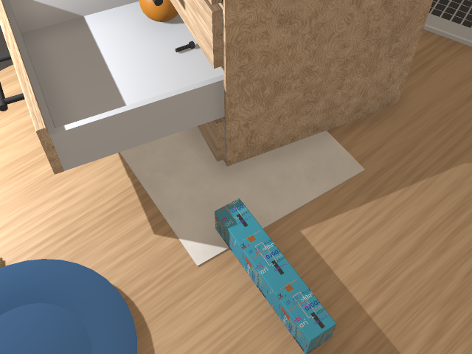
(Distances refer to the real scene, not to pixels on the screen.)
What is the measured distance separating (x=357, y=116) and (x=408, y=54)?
11.9 cm

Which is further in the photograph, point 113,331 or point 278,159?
point 278,159

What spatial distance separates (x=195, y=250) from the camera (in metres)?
0.73

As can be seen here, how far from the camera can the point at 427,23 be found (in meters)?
0.98

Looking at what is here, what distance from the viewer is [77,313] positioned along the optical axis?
671 mm

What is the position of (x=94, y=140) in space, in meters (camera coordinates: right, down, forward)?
(-0.169, -0.044, 0.665)

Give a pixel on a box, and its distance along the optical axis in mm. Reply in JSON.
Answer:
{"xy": [274, 276], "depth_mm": 655}

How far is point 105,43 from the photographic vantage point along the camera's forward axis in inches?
32.14

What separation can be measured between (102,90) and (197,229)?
23.0 cm

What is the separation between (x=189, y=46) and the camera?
31.72 inches

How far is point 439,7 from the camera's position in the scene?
3.315 feet

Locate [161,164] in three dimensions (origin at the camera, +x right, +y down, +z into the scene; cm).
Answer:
(-10.8, -1.8, 80.9)

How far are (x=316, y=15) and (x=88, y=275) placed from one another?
0.42 metres

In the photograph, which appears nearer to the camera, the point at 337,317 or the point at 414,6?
the point at 337,317

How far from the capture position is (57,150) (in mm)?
650

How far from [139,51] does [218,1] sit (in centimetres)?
25.2

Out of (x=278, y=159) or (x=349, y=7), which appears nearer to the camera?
(x=349, y=7)

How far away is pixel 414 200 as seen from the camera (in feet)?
2.55
